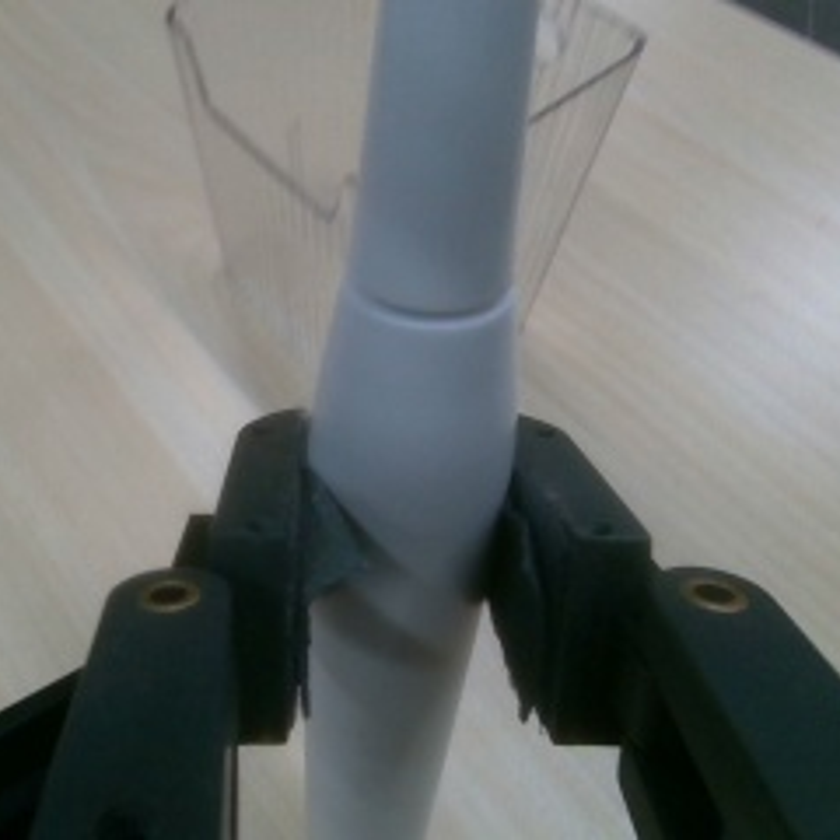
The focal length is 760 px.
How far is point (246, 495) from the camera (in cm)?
8.0
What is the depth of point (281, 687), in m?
0.074
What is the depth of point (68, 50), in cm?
40.4
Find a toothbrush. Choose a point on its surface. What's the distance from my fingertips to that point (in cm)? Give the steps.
Where the fingertips would meet: at (384, 463), depth ≈ 11.2 cm
Toothbrush: at (421, 404), depth ≈ 7.9 cm
Ahead = object depth - fingertip depth = 7.9 - 11.2 = -3.3 cm
Right of the fingertips ≈ 0.1 cm
Down from the fingertips ≈ -0.8 cm
Distance = √(ahead² + right² + down²) = √((-3.3)² + 0.1² + (-0.8)²) = 3.4 cm
